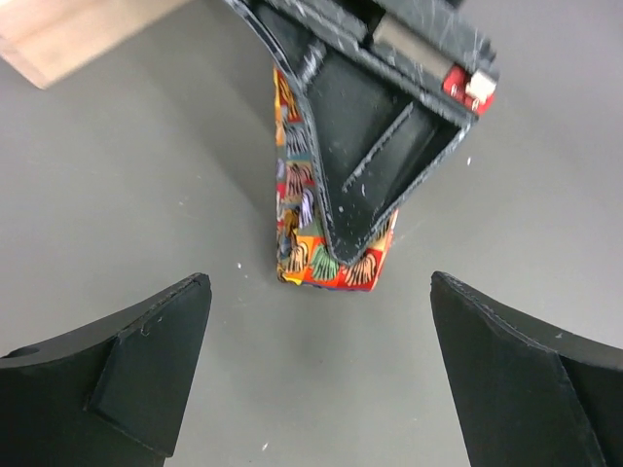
Q: The point at (10, 157) — depth?
A: 19.2 centimetres.
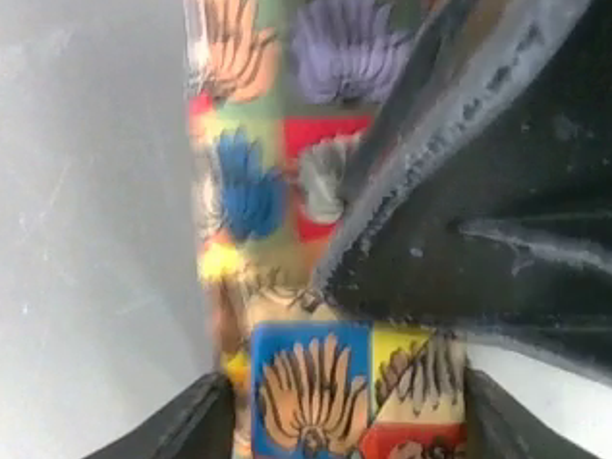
Q: The point at (68, 367) — depth?
A: 14.9 centimetres.
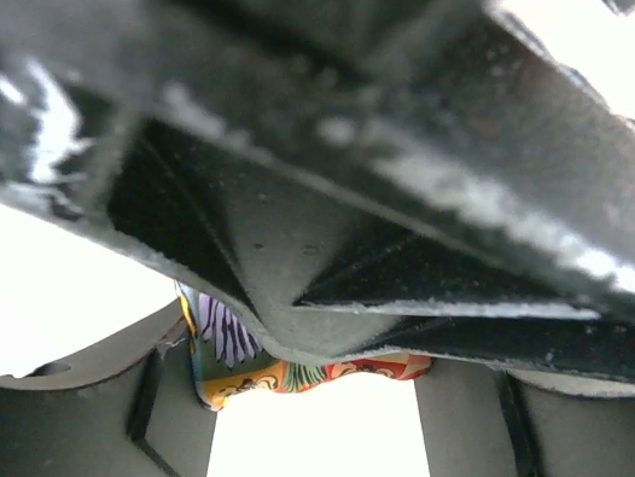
Q: The point at (201, 376) — depth?
A: 10.7 centimetres.
